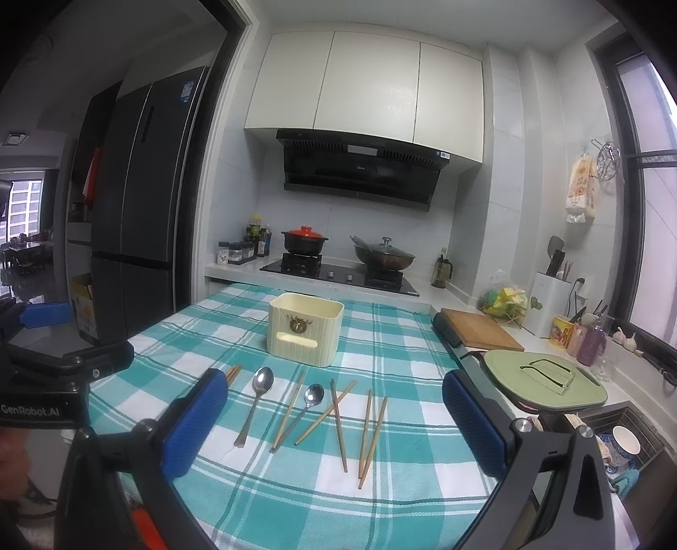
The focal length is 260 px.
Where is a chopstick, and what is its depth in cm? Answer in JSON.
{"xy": [351, 384], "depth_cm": 51.5}
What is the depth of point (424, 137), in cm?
104.1
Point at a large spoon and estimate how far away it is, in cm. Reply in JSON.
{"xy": [264, 377], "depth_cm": 46.5}
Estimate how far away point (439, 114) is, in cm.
99.3
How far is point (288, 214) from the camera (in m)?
1.562
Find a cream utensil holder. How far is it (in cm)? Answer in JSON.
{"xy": [304, 325], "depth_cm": 54.7}
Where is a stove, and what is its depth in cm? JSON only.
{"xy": [292, 264], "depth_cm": 128.8}
